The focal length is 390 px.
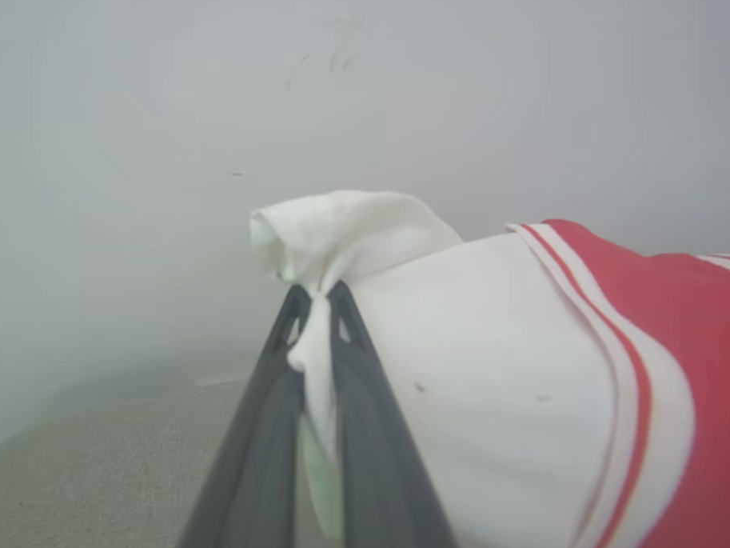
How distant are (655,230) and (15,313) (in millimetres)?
773

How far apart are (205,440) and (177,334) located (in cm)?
19.6

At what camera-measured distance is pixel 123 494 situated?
28.8cm

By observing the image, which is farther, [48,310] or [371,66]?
[48,310]

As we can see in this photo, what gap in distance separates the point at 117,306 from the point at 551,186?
50.9cm

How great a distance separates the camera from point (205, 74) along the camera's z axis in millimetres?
311

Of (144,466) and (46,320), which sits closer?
(144,466)

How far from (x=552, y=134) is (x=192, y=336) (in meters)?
0.47

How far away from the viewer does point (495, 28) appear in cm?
31.9

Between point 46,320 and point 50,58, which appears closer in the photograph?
point 50,58

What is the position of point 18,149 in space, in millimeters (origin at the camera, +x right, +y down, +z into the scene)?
(-318, -115, 323)

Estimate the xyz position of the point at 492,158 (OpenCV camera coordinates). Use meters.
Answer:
(0.125, -0.114, 0.391)

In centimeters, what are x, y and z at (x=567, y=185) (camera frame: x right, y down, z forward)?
(21.0, -9.3, 42.1)

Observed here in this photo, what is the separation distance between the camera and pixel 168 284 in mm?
436

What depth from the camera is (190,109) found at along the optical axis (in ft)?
1.07

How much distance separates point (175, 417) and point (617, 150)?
50.0 centimetres

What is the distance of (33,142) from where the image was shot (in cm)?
32.2

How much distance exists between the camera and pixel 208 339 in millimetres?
494

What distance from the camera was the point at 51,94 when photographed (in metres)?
0.30

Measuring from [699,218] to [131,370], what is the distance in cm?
73.7

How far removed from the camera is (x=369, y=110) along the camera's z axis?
347 millimetres
